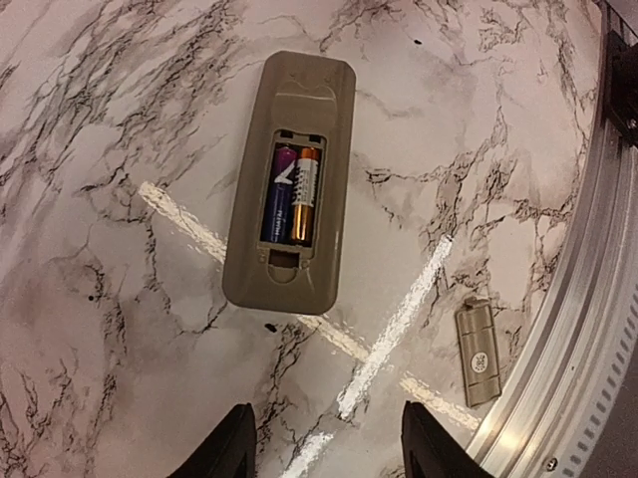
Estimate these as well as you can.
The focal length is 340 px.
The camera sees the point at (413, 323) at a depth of 161 millimeters.
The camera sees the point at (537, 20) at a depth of 235 millimeters.
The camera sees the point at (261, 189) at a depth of 137 millimeters.
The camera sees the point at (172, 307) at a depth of 143 millimeters.
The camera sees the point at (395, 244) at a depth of 166 millimeters.
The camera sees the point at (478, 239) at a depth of 176 millimeters.
